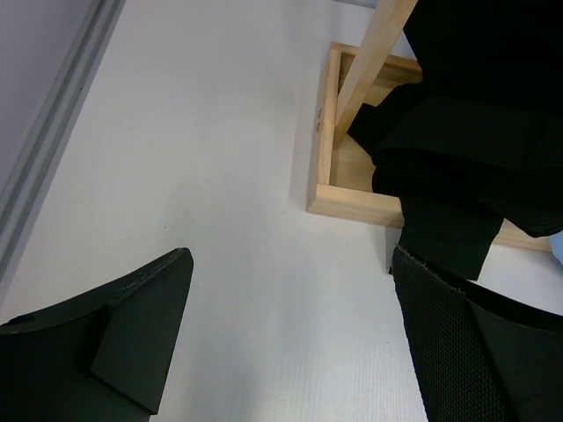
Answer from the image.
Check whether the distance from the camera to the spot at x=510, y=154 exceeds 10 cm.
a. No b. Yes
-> b
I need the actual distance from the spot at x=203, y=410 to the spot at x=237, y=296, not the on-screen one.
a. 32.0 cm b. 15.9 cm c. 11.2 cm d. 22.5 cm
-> c
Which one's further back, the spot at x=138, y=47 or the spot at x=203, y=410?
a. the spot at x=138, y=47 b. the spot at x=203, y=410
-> a
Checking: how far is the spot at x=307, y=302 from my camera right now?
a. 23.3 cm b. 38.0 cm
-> b
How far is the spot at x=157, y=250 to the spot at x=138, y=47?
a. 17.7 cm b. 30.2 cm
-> b
